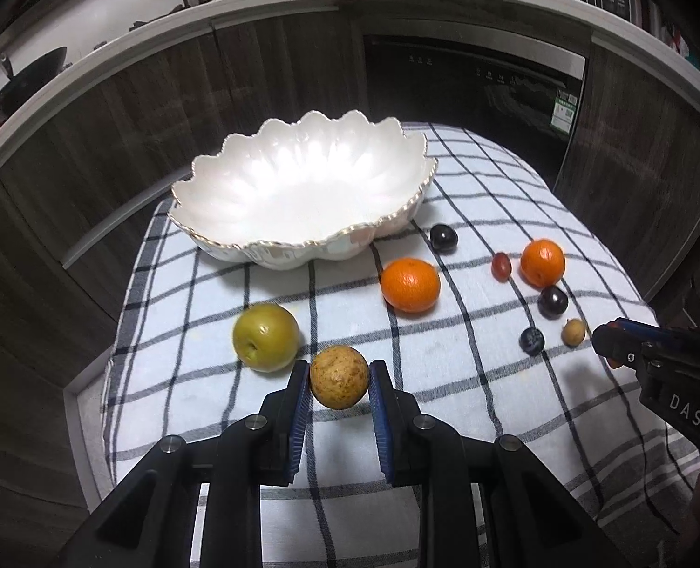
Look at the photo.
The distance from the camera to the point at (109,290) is five hundred eighty-six millimetres.
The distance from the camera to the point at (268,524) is one hundred twenty-six millimetres.
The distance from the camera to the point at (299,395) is eighty-nine millimetres.
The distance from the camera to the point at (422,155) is two hundred seventy-eight millimetres.
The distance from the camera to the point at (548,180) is four hundred eighty-four millimetres.
